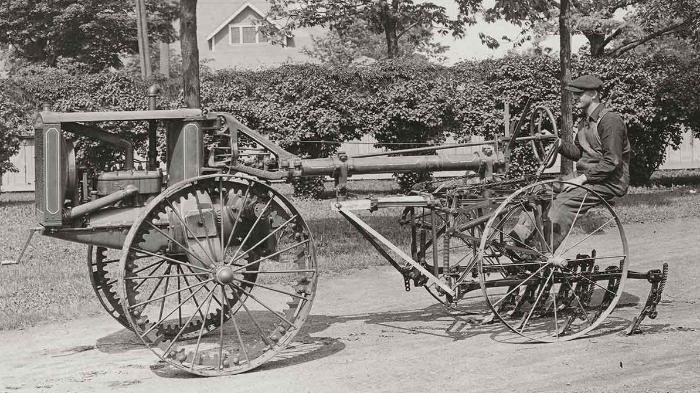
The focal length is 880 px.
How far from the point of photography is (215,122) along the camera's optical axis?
720 cm

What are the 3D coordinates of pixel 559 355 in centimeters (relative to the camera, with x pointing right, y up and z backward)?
(167, -127, -699)

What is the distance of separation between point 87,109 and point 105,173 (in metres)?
13.9

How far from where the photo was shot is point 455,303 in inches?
295

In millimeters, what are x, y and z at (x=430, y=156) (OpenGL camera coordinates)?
(709, 356, -7762)

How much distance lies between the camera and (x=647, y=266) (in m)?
11.0

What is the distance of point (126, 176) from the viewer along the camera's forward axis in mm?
7066

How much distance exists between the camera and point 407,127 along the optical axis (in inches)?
795

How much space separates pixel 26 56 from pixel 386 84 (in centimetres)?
2450

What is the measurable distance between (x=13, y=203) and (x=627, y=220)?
13.9m

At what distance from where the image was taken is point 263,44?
50.9 m

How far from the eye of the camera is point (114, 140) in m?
7.17

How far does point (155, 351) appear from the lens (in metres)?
6.28

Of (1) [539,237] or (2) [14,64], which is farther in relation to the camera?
(2) [14,64]

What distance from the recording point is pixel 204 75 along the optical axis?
21.1m

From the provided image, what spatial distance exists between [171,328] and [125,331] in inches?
28.9

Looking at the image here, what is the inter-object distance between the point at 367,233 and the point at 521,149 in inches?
505

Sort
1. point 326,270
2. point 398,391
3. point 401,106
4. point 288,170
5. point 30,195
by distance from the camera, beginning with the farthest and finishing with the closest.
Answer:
1. point 30,195
2. point 401,106
3. point 326,270
4. point 288,170
5. point 398,391

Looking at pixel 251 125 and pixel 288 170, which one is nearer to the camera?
pixel 288 170

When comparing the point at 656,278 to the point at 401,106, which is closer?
the point at 656,278

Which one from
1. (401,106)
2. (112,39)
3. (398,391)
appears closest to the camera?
(398,391)

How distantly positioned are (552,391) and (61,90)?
17914 mm

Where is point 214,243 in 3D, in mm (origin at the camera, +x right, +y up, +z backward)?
(-1040, -363, -6742)
